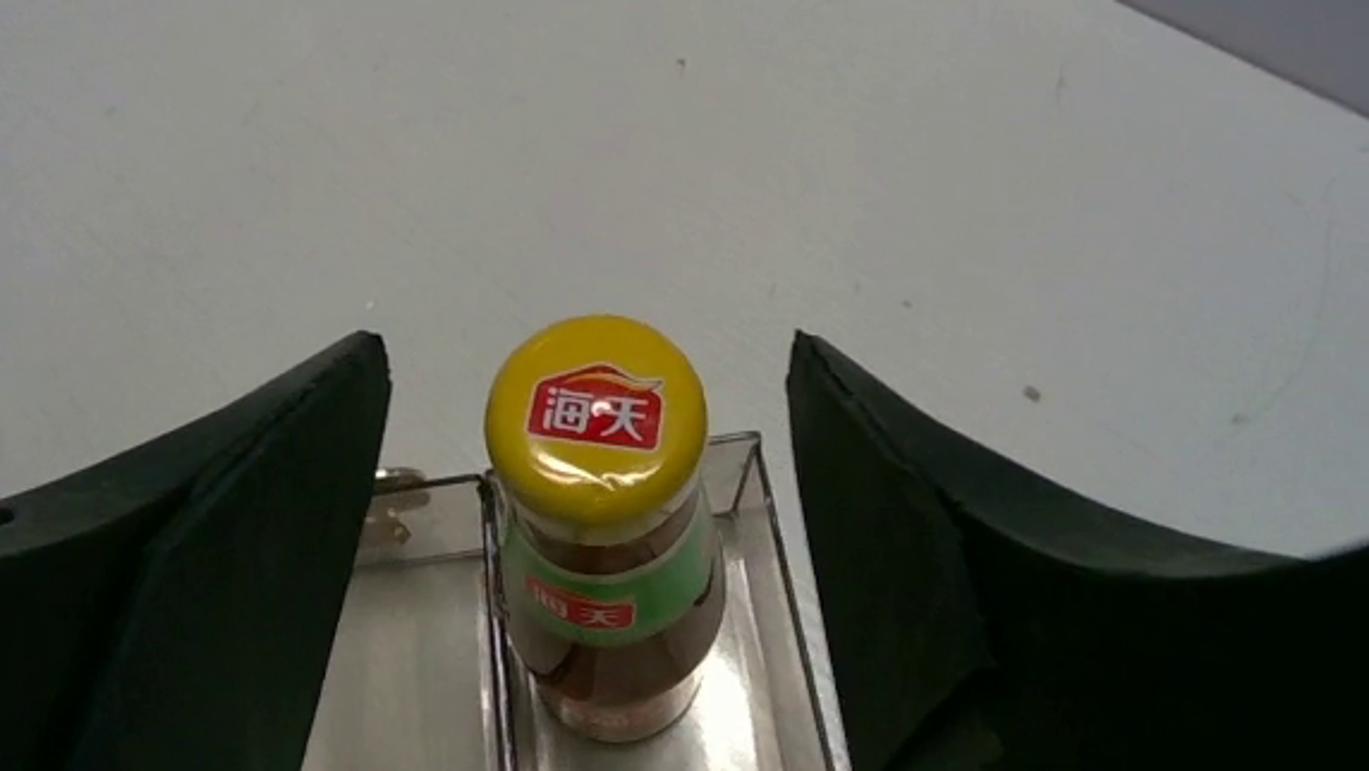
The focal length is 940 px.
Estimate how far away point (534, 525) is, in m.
0.142
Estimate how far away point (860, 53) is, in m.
0.438
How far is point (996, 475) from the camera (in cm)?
9.0
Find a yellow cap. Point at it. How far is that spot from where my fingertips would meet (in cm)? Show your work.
Where the fingertips would meet: pixel (585, 358), depth ≈ 14.9 cm
Yellow cap: pixel (594, 405), depth ≈ 13.7 cm
Forward = object depth − fingertip depth = 13.7 − 14.9 = -1.2 cm
Right of the fingertips ≈ 0.2 cm
Down from the fingertips ≈ 0.6 cm
Distance = √(forward² + right² + down²) = √((-1.2)² + 0.2² + 0.6²) = 1.4 cm
